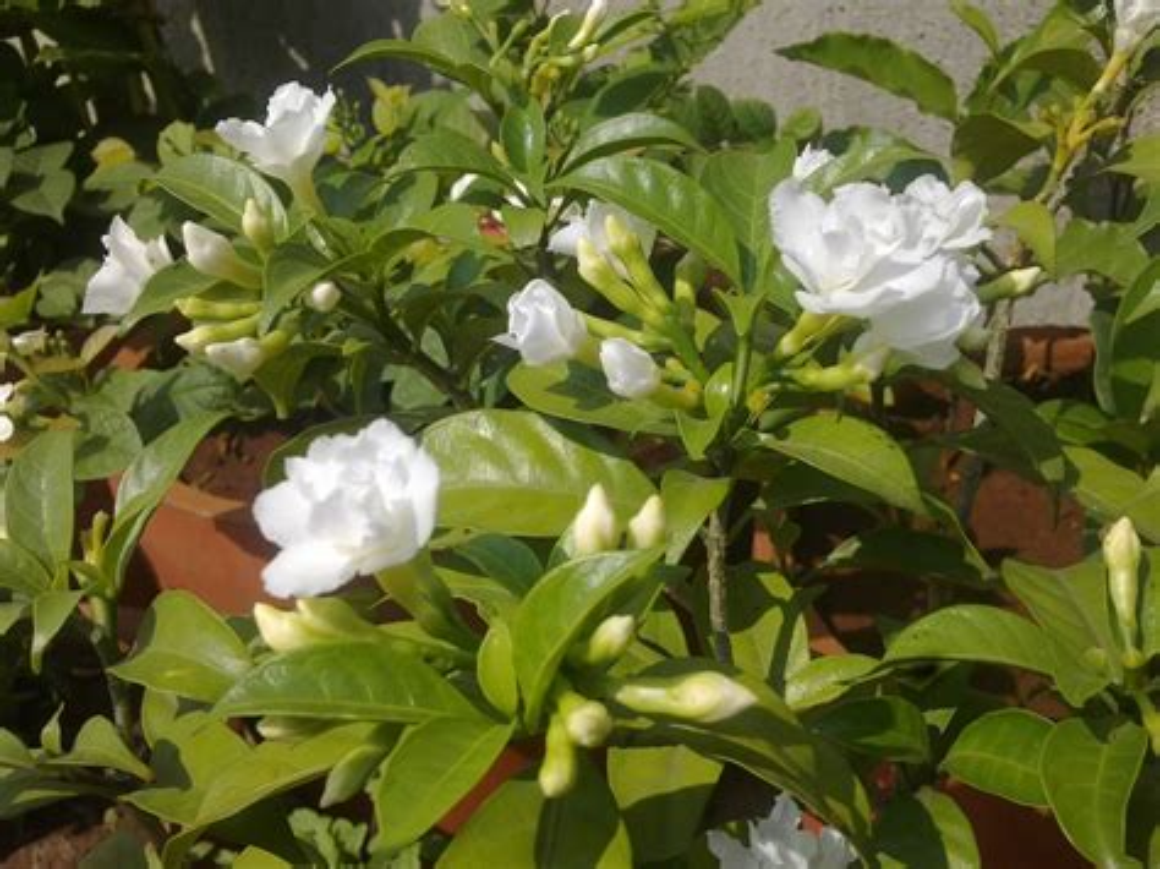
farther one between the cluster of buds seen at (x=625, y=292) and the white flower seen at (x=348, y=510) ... cluster of buds
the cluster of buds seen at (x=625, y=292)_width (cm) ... 5.9
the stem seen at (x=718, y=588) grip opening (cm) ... 0.6
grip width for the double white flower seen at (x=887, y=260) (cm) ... 6.8
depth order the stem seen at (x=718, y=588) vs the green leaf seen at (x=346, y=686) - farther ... stem
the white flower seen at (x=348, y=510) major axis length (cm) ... 5.3
